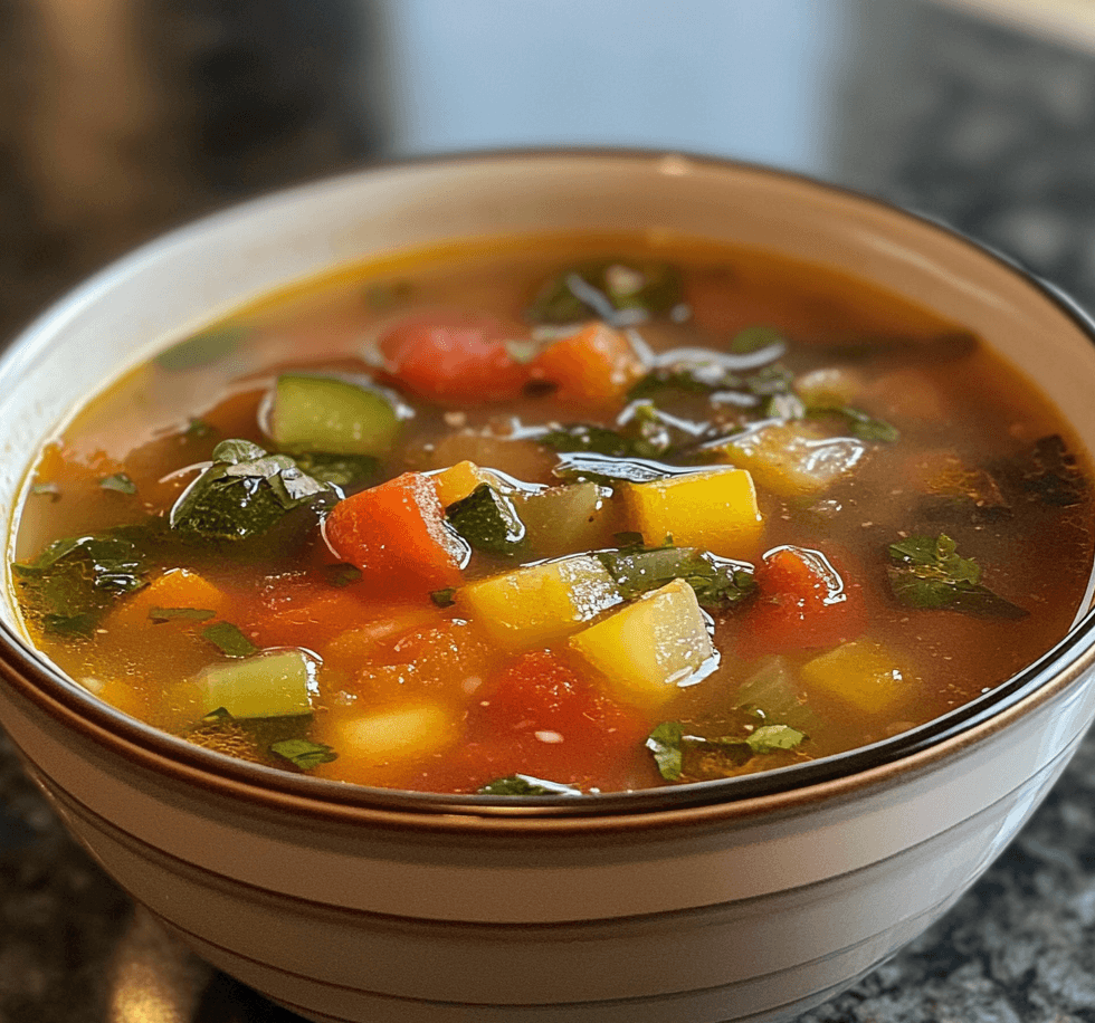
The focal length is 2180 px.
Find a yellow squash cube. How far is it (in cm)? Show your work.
Pixel: (540, 601)
Edges: (458, 609), (615, 585)
Apparent span = sqrt((615 - 458)^2 + (609 - 585)^2) = 159 px
Real span: about 2.0 cm
Depth = focal length * real span / apparent span = 2180 * 2.0 / 159 = 27.4 cm
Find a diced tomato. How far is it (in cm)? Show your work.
Pixel: (543, 730)
Edges: (416, 780), (641, 719)
Apparent span = sqrt((641 - 416)^2 + (780 - 719)^2) = 233 px
Real span: about 2.7 cm
Depth = focal length * real span / apparent span = 2180 * 2.7 / 233 = 25.3 cm
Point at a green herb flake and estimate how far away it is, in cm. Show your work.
Pixel: (942, 579)
Edges: (887, 552), (1025, 617)
Apparent span = sqrt((1025 - 887)^2 + (617 - 552)^2) = 153 px
Real span: about 1.9 cm
Depth = focal length * real span / apparent span = 2180 * 1.9 / 153 = 27.1 cm
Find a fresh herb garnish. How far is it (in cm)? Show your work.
Pixel: (244, 494)
Edges: (170, 516), (329, 485)
Apparent span = sqrt((329 - 170)^2 + (516 - 485)^2) = 162 px
Real span: about 2.2 cm
Depth = focal length * real span / apparent span = 2180 * 2.2 / 162 = 29.6 cm
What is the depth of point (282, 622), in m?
0.276
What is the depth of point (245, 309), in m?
0.347
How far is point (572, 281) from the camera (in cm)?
35.6
